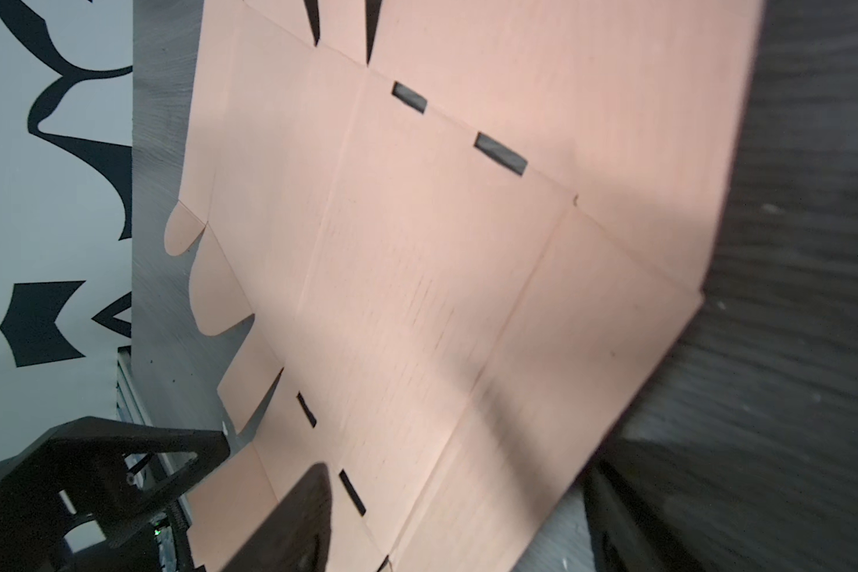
Along the hand's own axes, what displacement gets it to the cardboard at pixel <465, 202>?
A) 0.2cm right, 5.0cm up and 4.7cm forward
B) 0.2cm right, 5.0cm down and 4.7cm forward

A

